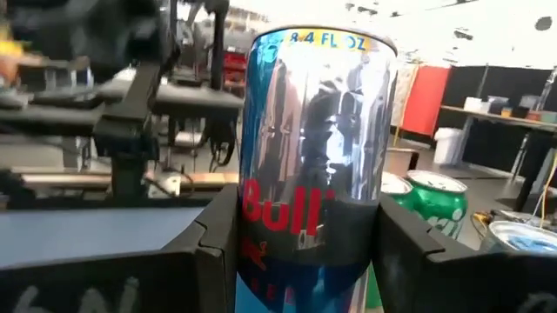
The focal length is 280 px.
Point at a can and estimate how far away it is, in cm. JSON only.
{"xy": [322, 72], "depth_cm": 7.6}
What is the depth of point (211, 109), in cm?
92.3
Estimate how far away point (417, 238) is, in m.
0.070
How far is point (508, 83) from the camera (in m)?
3.507
